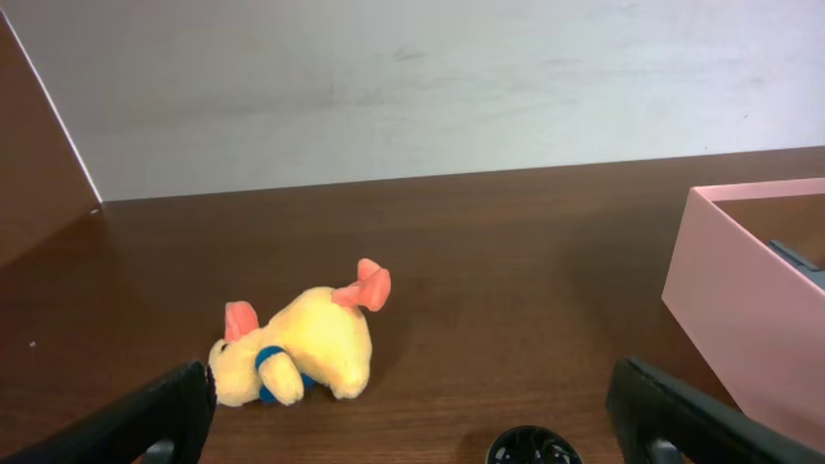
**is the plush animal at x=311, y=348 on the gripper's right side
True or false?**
false

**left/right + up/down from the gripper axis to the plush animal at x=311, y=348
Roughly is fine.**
Left: 7 centimeters and down: 13 centimeters.

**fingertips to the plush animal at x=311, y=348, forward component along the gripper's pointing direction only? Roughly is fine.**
Approx. 15 centimeters.

